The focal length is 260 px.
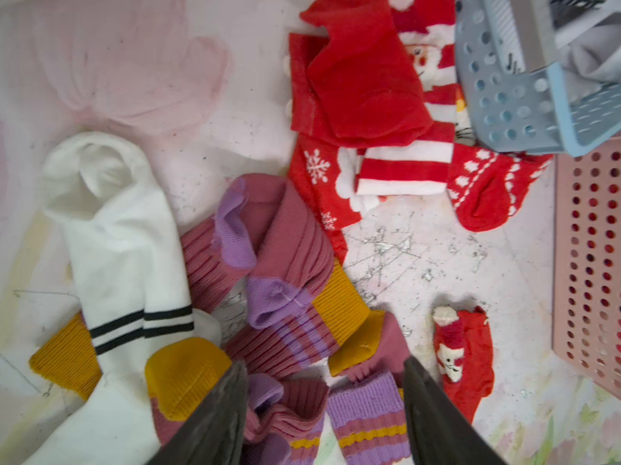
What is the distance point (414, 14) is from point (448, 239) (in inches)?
7.58

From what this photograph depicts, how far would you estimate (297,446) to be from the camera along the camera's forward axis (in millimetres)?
260

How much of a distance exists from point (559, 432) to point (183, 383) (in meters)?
0.553

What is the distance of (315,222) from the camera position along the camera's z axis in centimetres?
20.0

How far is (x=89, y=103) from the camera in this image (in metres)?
0.177

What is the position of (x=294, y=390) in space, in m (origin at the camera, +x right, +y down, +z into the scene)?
(-0.013, 0.132, 0.237)

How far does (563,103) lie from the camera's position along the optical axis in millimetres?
158

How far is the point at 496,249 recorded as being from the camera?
11.27 inches

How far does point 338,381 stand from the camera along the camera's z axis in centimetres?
26.5

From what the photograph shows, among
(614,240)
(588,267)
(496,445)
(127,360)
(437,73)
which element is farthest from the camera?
(496,445)

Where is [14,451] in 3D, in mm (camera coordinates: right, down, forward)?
(-216, 151, 208)

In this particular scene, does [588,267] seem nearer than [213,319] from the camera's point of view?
No

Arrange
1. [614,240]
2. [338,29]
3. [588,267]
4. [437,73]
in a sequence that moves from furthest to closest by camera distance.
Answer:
[588,267]
[614,240]
[437,73]
[338,29]

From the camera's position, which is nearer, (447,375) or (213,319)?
(213,319)

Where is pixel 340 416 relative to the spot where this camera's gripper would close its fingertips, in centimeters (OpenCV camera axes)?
(2.6, 12.6, 17.1)

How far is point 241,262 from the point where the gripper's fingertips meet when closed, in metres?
0.098

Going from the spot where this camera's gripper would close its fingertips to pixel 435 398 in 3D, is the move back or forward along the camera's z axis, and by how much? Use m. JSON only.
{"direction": "back", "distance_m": 0.023}

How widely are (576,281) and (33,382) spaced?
521mm

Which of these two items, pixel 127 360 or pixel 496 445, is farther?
pixel 496 445

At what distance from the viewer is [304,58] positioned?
0.188 meters

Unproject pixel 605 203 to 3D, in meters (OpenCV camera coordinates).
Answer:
(0.297, -0.027, 0.245)

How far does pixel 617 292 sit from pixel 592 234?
0.193 feet

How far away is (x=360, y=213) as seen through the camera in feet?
0.726

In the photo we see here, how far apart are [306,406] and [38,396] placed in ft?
0.655

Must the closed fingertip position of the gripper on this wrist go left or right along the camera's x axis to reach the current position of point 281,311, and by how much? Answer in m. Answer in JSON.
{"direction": "left", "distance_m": 0.028}

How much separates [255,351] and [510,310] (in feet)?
0.999

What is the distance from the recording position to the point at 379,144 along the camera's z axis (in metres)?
0.191
